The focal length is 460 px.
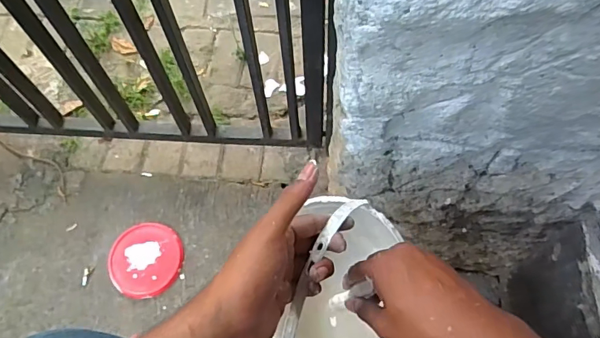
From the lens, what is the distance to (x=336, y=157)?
0.686m

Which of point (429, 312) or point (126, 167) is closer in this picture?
point (429, 312)

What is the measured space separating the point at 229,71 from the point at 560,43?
1.090 meters

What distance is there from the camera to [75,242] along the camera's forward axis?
1.189 metres

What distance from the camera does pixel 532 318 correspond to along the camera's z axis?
0.920 m

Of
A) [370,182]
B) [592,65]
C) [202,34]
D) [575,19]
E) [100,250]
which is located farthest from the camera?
[202,34]

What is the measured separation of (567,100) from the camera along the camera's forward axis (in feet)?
1.582

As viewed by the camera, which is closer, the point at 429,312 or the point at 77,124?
the point at 429,312

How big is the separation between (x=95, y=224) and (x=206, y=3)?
0.789m

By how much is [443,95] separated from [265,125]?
0.639m

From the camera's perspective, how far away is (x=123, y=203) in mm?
1221

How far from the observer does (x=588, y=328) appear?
2.307 feet

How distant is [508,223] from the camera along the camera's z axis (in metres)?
0.803

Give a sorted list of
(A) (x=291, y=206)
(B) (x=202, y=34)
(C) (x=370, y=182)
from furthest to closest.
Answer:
(B) (x=202, y=34)
(C) (x=370, y=182)
(A) (x=291, y=206)

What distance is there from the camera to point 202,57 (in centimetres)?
141.9

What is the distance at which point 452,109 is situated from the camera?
51.6 cm

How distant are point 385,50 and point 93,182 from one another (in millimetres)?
1043

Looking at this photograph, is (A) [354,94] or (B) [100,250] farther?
(B) [100,250]

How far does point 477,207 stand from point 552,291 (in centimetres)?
22.9

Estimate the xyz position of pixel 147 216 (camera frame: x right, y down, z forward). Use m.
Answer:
(-0.401, 0.124, 1.206)

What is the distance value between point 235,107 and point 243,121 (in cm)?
5.6

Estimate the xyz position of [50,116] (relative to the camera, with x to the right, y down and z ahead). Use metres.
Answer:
(-0.625, -0.132, 1.146)

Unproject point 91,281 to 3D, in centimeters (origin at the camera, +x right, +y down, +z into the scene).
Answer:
(-51.9, 27.9, 113.9)
